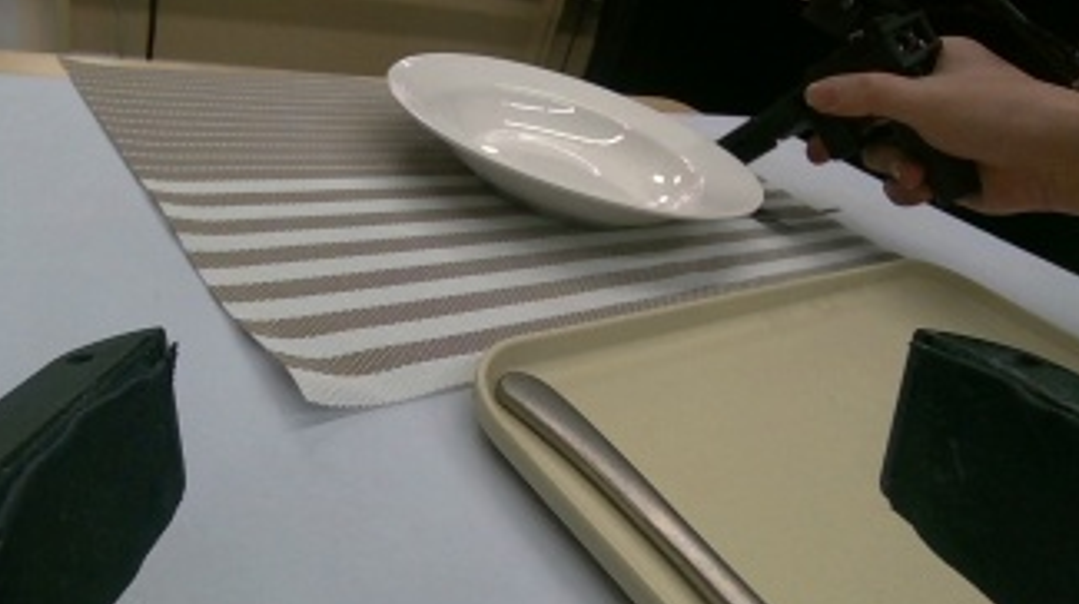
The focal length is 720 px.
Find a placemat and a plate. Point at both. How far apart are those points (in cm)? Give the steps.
Placemat: at (370, 260), depth ≈ 28.8 cm
Plate: at (599, 160), depth ≈ 44.8 cm
Gap in the image plane ≈ 14.7 cm
Depth gap = 44.8 - 28.8 = 16.0 cm
Straight-line distance = sqrt(gap in the image plane^2 + depth gap^2) = sqrt(14.7^2 + 16.0^2) = 21.7 cm
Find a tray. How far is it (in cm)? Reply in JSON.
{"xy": [735, 386], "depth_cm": 27.9}
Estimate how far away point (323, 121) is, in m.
0.404
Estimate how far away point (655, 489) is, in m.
0.205
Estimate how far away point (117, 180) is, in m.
0.288
